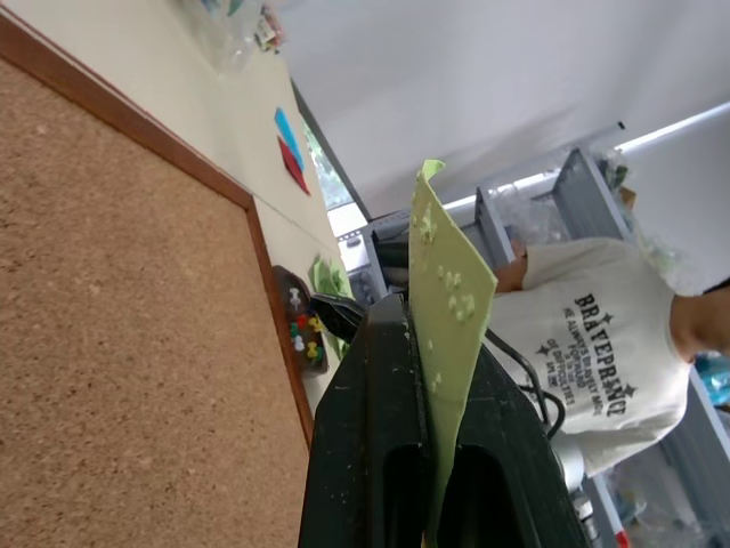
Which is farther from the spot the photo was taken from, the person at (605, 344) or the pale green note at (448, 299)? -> person
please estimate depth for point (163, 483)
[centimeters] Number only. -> 16.3
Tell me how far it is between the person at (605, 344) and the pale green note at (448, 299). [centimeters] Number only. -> 94.9
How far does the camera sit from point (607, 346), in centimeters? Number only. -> 88.1
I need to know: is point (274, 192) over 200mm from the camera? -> Yes
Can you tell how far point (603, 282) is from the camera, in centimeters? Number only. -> 91.8
